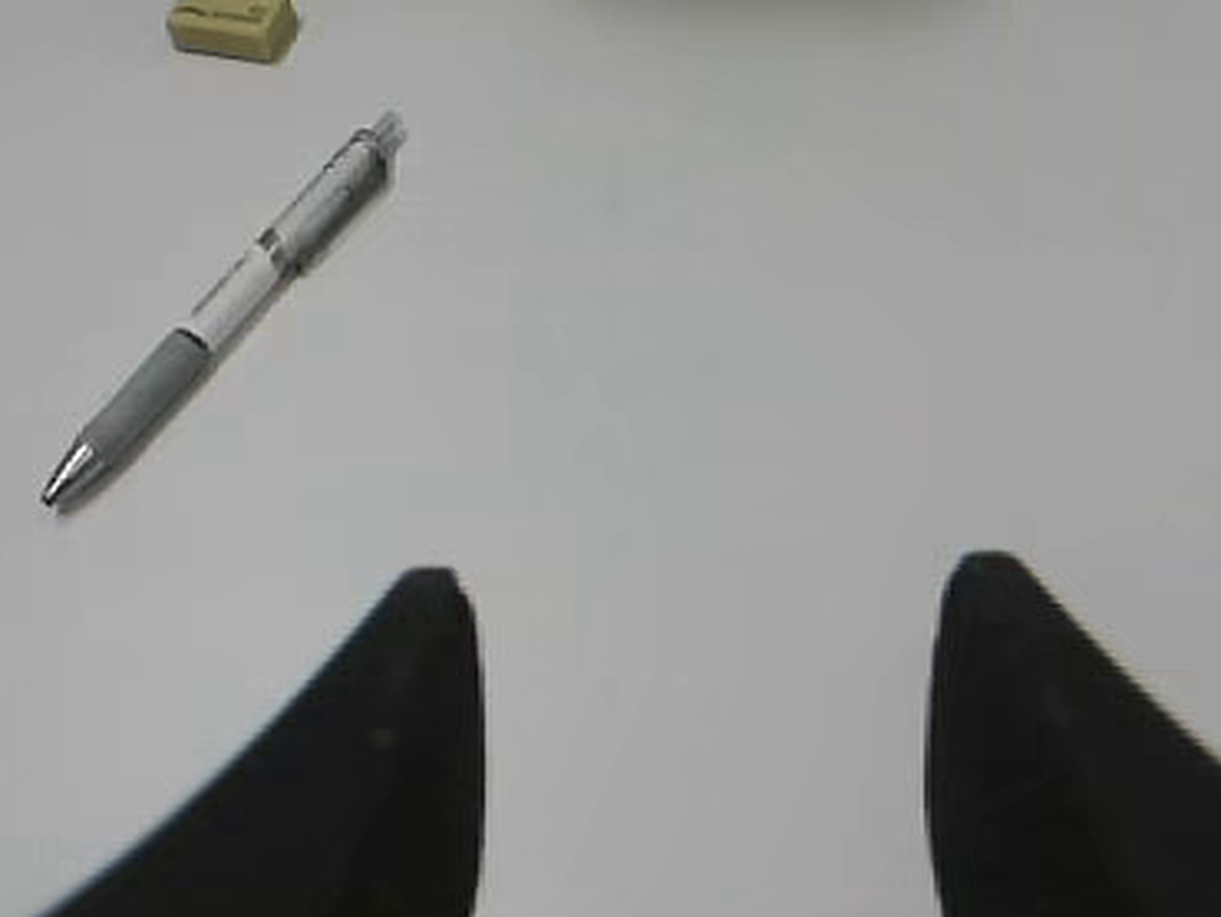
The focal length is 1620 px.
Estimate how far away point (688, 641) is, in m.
0.371
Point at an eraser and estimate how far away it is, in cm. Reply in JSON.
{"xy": [216, 18], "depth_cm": 49.0}
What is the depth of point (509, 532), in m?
0.389
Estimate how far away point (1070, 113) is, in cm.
47.3
